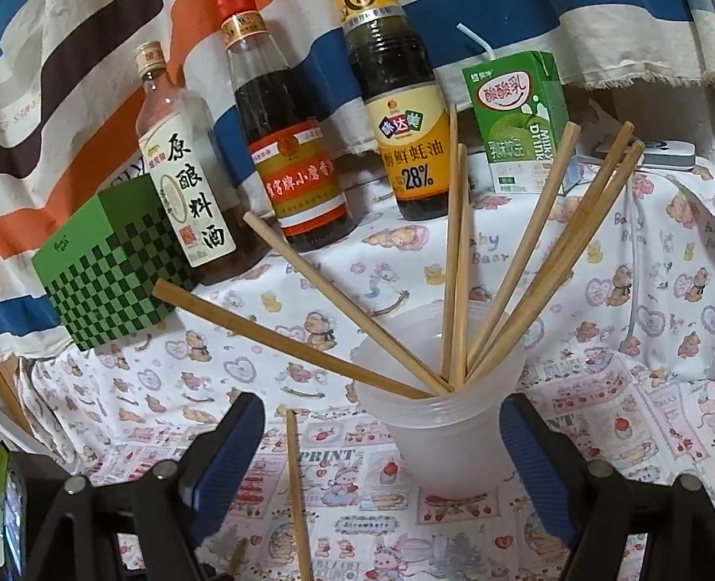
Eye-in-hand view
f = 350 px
Which lies at a shorter distance from the camera: the bottle @ (402, 122) or point (476, 530)?
A: point (476, 530)
B: the bottle @ (402, 122)
Answer: A: point (476, 530)
Which sits closer to the camera, point (310, 314) or point (208, 502), in this frame?
A: point (310, 314)
B: point (208, 502)
Answer: B: point (208, 502)
delta depth point (282, 483) vs point (465, 236)?
A: 0.092 m
B: 0.062 m
C: 0.042 m
D: 0.136 m
Answer: C: 0.042 m
Camera-to-point (575, 428) range?
A: 0.201 m
B: 0.116 m
Answer: A: 0.201 m
